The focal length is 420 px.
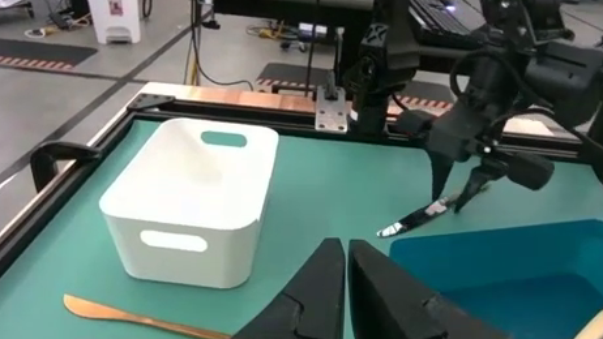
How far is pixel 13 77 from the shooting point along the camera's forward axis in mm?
2871

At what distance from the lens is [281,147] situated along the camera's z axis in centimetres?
63.6

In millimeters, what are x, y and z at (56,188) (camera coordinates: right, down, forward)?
(-287, 22, 496)

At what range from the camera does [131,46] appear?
3.585 m

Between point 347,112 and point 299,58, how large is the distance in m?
2.963

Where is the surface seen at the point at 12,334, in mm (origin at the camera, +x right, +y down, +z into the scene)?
(-237, 135, 342)

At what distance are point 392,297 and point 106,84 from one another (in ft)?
10.515

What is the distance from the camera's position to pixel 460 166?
0.630 m

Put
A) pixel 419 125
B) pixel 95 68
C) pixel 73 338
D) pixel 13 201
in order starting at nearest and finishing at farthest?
pixel 73 338
pixel 419 125
pixel 13 201
pixel 95 68

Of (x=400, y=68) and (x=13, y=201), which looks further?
(x=13, y=201)

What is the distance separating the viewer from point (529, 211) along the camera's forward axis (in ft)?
1.799

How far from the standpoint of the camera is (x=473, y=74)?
0.478 m

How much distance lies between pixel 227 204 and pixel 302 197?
3.68 inches

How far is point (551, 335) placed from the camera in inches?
14.93

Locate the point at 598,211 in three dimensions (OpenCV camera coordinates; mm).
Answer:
(403, 58, 562)

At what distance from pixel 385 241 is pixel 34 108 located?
2710mm

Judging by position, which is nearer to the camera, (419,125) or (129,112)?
(419,125)

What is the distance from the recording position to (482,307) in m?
0.403

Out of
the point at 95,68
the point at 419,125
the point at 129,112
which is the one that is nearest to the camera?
the point at 419,125

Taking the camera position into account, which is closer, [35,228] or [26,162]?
[35,228]

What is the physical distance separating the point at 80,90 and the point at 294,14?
233.4 cm

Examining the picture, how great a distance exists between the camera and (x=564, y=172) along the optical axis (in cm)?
64.2

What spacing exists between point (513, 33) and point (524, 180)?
0.159 metres
